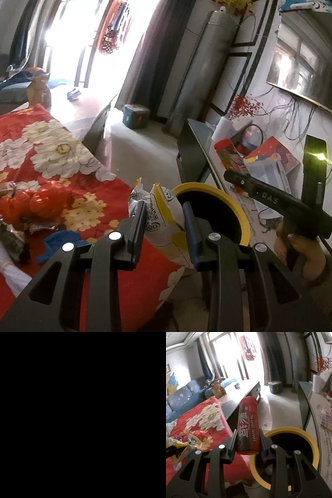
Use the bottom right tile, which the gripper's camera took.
Is the spot at pixel (280, 469) less than 0.07 ft from the camera? Write 1 for yes and 0 for no.
Answer: 0
What is the true 3D distance from the spot at pixel (253, 372) to the spot at pixel (271, 426)?
Answer: 7.2 ft.
the spot at pixel (271, 426) further from lens than the spot at pixel (215, 355)
Write 1 for yes and 0 for no.
Answer: 0
Given the spot at pixel (247, 381) and the spot at pixel (227, 354), return the one closer to the camera.
Answer: The spot at pixel (247, 381).
Estimate the distance from the camera to the spot at pixel (253, 372).
Answer: 8.1 ft.
